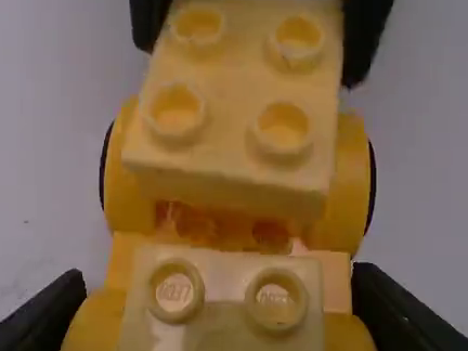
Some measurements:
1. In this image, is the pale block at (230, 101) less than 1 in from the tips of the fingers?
No.
